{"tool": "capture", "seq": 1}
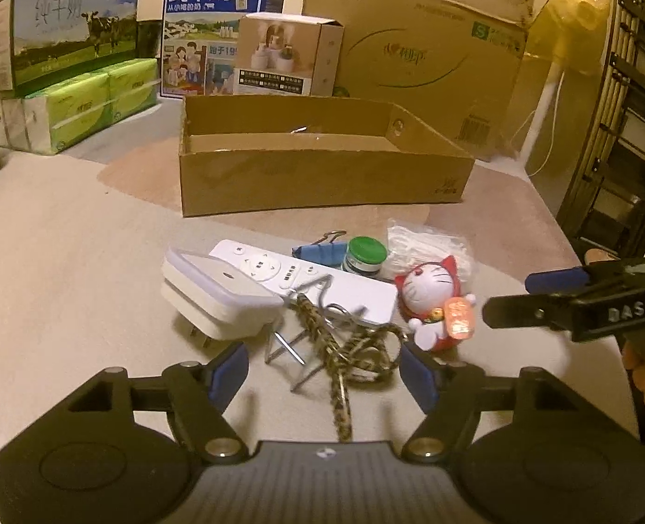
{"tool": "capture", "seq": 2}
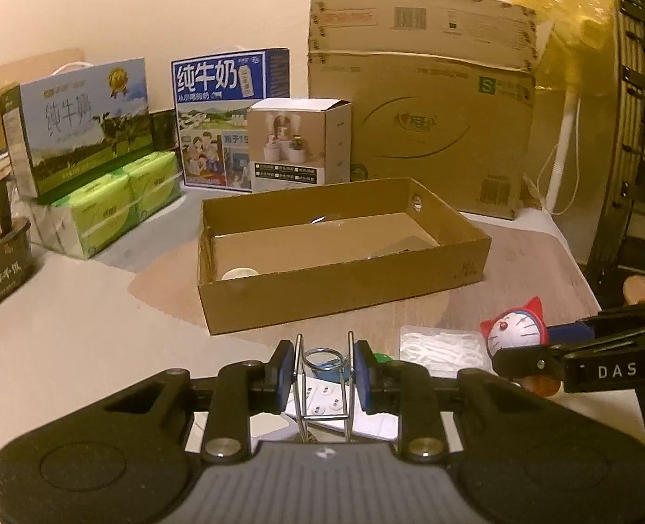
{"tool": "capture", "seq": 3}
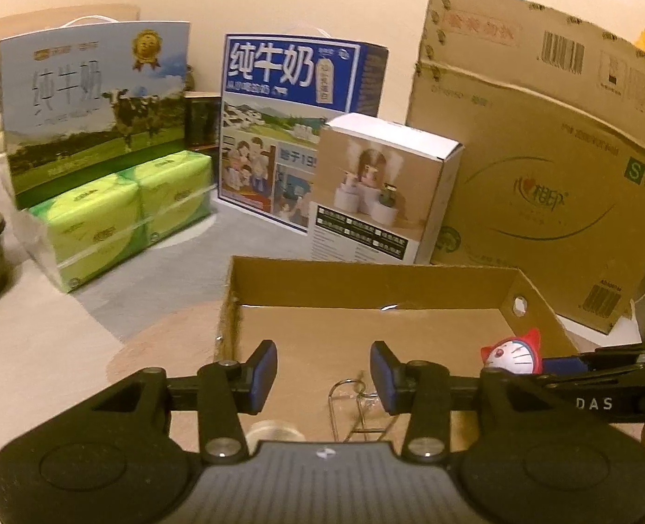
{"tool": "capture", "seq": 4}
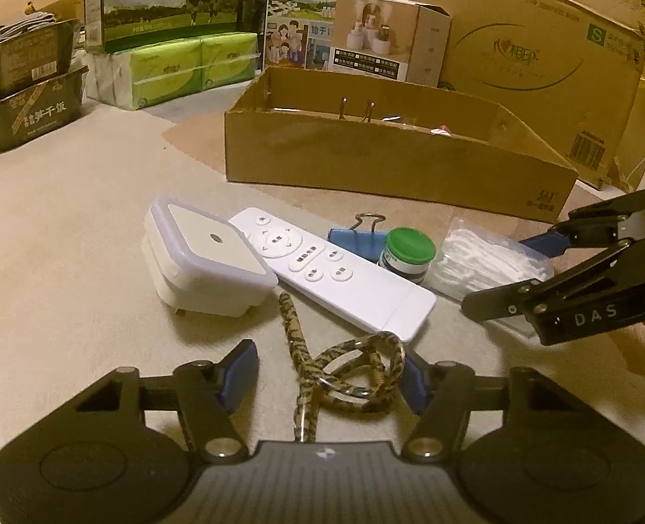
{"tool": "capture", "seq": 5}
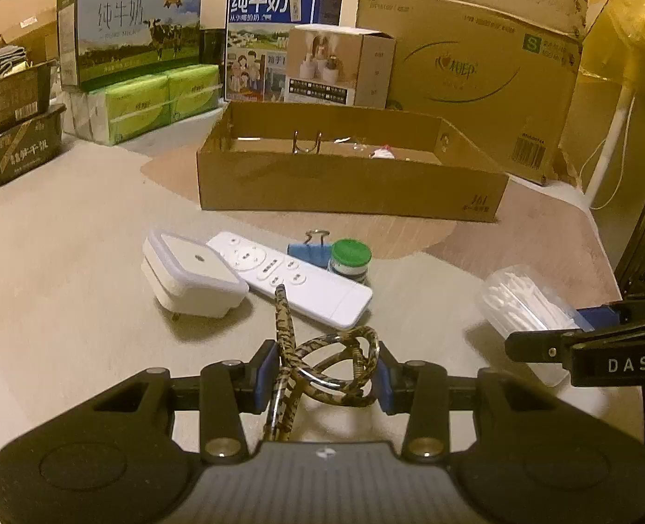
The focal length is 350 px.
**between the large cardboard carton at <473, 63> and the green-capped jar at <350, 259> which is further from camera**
Looks like the large cardboard carton.

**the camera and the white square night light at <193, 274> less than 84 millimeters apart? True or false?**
false

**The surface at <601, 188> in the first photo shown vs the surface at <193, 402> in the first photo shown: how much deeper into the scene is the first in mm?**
My estimate is 819 millimeters.

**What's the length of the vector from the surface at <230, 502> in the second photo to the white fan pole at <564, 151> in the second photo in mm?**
Looks like 1163 millimeters.

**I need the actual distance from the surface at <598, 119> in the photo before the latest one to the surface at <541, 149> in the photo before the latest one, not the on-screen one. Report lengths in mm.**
194 millimeters or so.

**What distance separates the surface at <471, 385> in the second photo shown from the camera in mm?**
I'd say 84 millimeters.

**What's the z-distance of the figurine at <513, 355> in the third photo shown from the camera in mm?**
Close to 213 millimeters.

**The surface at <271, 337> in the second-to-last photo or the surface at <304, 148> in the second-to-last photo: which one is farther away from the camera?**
The surface at <304, 148> in the second-to-last photo, I'd say.

